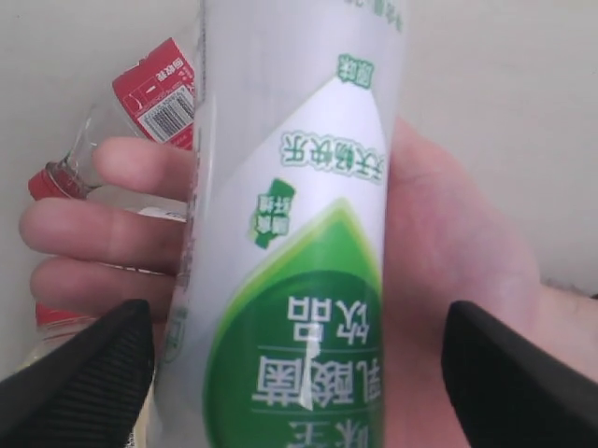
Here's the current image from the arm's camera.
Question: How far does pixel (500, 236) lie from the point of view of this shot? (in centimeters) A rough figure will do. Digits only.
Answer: 12

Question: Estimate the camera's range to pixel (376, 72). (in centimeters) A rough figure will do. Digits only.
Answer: 10

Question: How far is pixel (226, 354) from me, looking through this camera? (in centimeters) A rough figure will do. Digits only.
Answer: 9

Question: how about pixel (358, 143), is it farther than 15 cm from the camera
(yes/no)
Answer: no

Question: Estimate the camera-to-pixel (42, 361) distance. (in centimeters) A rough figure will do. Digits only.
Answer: 9

